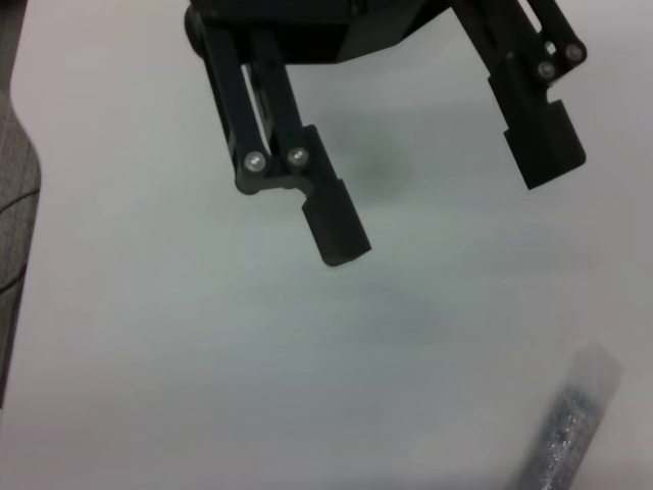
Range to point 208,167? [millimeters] Roughly 260 millimeters.
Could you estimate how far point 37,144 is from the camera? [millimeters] Approximately 275 millimeters.
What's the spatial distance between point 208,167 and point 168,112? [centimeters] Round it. Estimated: 4 centimeters.
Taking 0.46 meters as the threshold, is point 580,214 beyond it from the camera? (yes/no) No
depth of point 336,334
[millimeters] It's roughly 223 millimeters from the lens.
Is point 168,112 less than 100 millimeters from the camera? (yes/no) No
